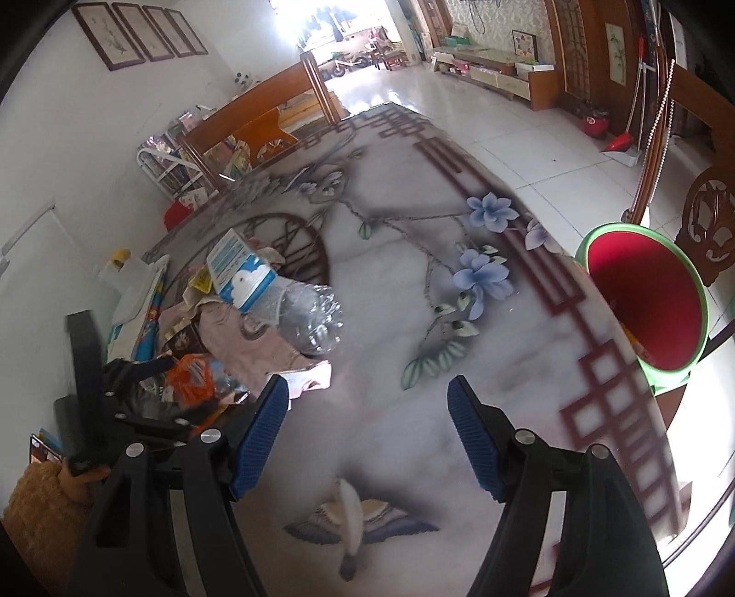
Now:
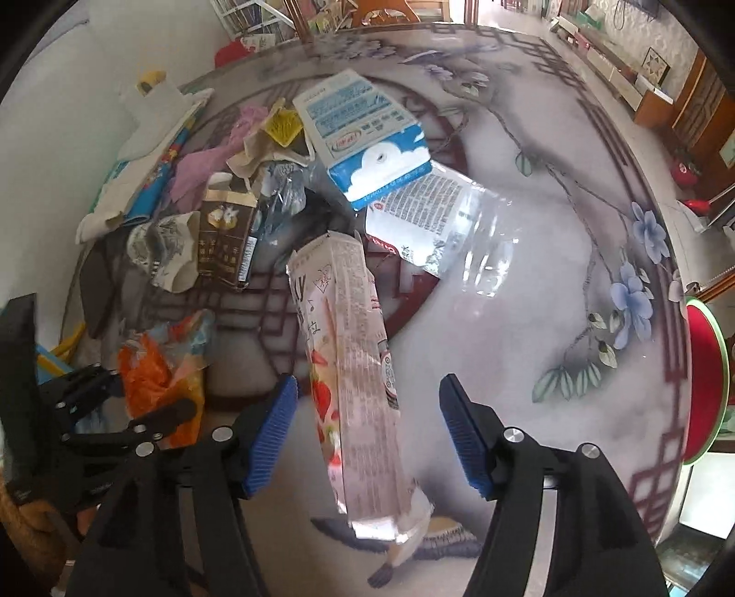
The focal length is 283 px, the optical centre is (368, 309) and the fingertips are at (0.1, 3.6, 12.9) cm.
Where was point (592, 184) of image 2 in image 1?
[426, 210]
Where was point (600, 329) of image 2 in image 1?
[449, 313]
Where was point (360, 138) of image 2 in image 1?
[229, 273]
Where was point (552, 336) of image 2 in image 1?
[405, 339]
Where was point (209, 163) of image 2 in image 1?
[176, 315]
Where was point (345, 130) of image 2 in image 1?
[224, 271]
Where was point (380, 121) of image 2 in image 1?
[237, 260]
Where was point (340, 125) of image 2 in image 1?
[222, 269]
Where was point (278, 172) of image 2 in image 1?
[209, 310]
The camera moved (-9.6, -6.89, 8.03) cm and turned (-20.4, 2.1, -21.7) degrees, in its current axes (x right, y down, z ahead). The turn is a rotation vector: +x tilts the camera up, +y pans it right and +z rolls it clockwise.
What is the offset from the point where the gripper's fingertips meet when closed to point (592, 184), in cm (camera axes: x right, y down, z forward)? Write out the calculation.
In image 1: (426, 210)
Lens distortion: too large to triangulate
Estimated depth ≈ 18.2 cm
Right of the camera ≈ 20.9 cm
Down from the camera ≈ -11.7 cm
Offset = (right, down, depth) - fingertips = (20.9, -11.7, 18.2) - (0.1, 3.6, 12.9) = (20.8, -15.3, 5.3) cm
Between the fingers? no
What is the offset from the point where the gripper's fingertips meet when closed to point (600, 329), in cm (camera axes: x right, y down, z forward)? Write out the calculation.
In image 1: (449, 313)
Lens distortion: too large to triangulate
Estimated depth ≈ 15.3 cm
Right of the camera ≈ 16.8 cm
Down from the camera ≈ 1.4 cm
Offset = (right, down, depth) - fingertips = (16.8, 1.4, 15.3) - (0.1, 3.6, 12.9) = (16.7, -2.2, 2.4) cm
Between the fingers? no
